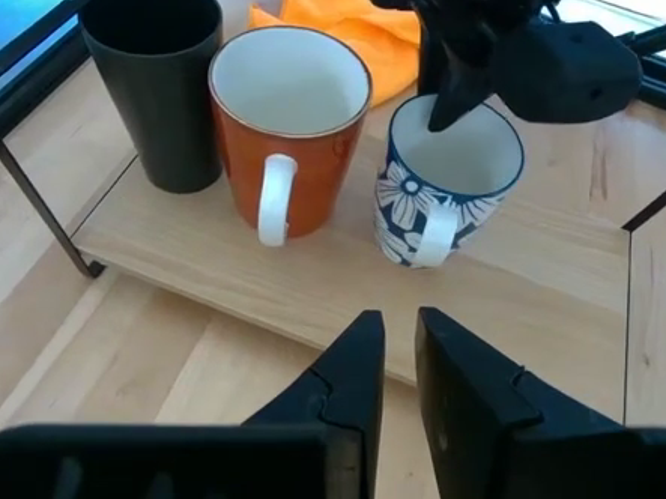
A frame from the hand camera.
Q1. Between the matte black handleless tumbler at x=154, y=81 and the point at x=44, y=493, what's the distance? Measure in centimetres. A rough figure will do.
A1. about 27 cm

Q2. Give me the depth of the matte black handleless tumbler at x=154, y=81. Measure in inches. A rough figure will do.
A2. about 11 in

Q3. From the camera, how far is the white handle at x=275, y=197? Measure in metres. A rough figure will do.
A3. about 0.26 m

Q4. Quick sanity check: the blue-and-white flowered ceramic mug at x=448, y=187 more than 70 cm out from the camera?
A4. nope

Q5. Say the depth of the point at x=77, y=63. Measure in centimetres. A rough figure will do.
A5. about 49 cm

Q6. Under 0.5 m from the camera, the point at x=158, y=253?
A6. yep

